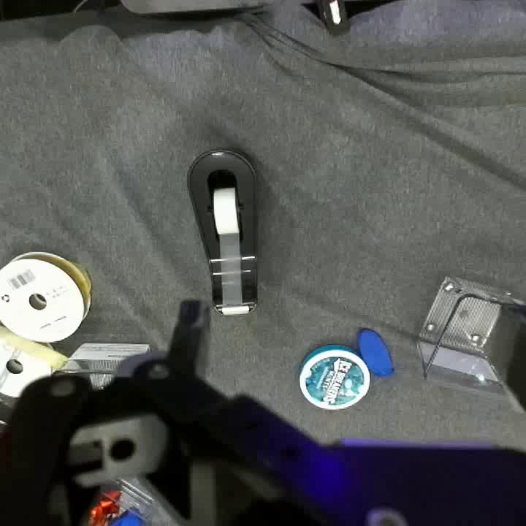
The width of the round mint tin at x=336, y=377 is 8.0 centimetres.
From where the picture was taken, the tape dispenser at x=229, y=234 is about 51.0 centimetres away.
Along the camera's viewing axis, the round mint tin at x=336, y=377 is 60.0 centimetres out.
